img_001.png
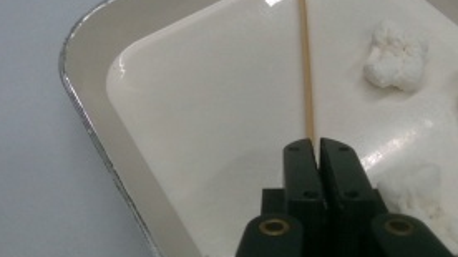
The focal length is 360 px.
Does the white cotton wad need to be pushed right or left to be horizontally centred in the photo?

Left.

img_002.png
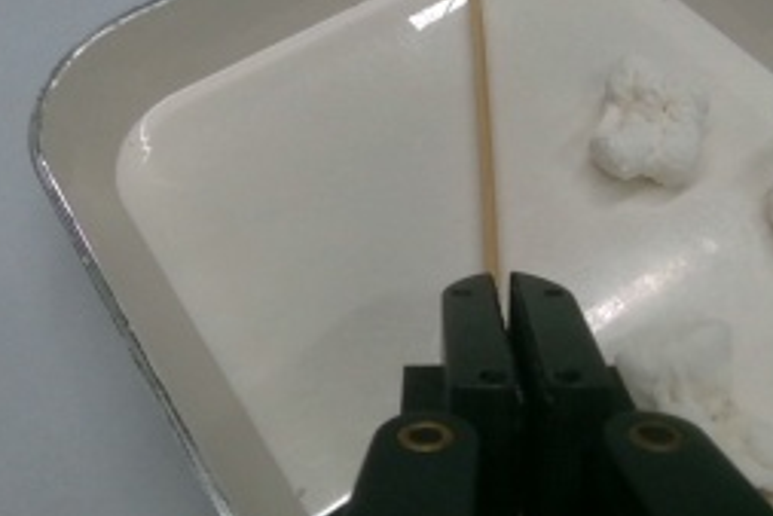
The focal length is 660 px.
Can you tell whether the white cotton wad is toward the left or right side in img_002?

Right.

